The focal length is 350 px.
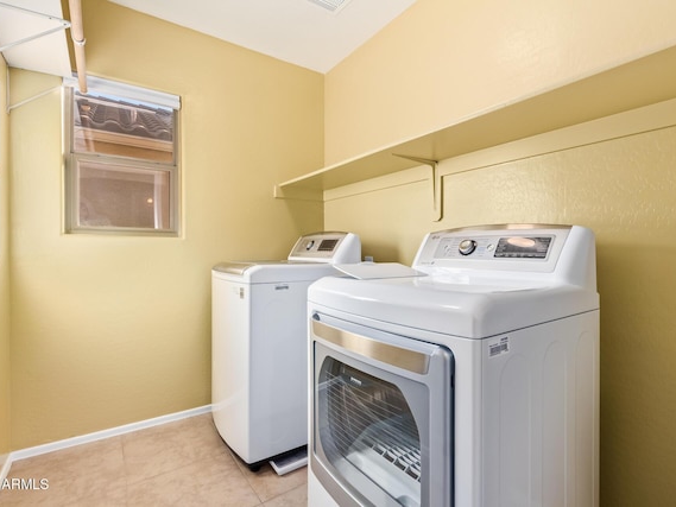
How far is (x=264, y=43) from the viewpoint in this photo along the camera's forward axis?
2524 millimetres

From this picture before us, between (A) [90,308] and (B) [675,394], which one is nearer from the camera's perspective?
(B) [675,394]

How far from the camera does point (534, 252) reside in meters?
1.19

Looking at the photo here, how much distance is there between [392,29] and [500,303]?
216 centimetres

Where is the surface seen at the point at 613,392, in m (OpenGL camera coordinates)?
(1.02, -0.51, -1.27)

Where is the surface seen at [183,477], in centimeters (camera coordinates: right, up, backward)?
(-76, -111, -174)

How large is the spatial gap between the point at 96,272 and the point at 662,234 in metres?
2.68

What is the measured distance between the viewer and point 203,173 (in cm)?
239

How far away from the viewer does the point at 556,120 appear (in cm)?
133

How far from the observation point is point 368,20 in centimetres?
227

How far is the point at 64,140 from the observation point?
2042 mm

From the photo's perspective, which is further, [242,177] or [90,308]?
[242,177]

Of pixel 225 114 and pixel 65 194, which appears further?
pixel 225 114

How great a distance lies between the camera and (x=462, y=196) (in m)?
1.81

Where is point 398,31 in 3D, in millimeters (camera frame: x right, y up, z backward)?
(387, 1415, -2221)

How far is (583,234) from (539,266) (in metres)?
0.18

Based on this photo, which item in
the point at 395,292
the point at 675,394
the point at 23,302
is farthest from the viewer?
the point at 23,302

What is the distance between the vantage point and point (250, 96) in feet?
8.51

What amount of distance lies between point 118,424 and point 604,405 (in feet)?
8.27

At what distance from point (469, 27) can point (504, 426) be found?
187 centimetres

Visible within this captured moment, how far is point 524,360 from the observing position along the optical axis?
85 centimetres

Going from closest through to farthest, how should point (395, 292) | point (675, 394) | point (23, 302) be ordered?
point (395, 292)
point (675, 394)
point (23, 302)

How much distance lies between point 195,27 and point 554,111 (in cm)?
228
